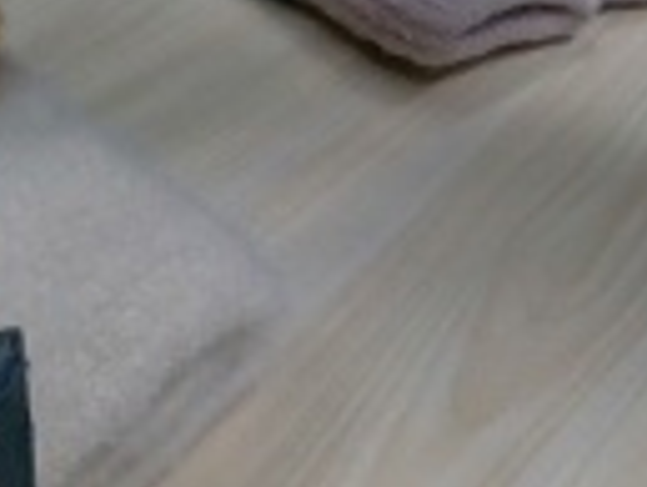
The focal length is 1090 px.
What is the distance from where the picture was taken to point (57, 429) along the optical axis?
158 mm

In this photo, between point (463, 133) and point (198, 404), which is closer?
point (198, 404)

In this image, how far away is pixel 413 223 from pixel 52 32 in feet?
0.34

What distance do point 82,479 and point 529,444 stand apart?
0.284 ft

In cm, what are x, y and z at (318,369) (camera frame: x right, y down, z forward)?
(-0.1, 2.4, 20.8)

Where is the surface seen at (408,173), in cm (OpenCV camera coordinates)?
(2.0, -1.6, 26.0)

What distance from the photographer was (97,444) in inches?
6.29

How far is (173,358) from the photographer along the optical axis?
17.1 centimetres

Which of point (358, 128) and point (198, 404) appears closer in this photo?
point (198, 404)

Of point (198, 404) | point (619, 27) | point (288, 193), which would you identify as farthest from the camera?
point (619, 27)

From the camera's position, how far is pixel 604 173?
0.908 feet

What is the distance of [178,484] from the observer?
18.2cm

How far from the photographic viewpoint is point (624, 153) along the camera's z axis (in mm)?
285

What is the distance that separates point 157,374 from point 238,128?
0.339 feet

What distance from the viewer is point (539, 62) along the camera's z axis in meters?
0.31

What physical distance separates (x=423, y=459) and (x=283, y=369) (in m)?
0.03

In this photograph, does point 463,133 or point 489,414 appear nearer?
point 489,414

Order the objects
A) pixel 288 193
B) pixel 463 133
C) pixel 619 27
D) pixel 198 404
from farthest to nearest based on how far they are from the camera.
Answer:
1. pixel 619 27
2. pixel 463 133
3. pixel 288 193
4. pixel 198 404

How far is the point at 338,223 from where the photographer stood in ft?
0.79

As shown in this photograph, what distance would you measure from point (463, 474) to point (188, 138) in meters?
0.10

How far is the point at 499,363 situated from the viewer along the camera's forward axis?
0.716ft

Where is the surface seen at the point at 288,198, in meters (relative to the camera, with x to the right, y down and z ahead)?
(-0.008, -0.010, 0.244)
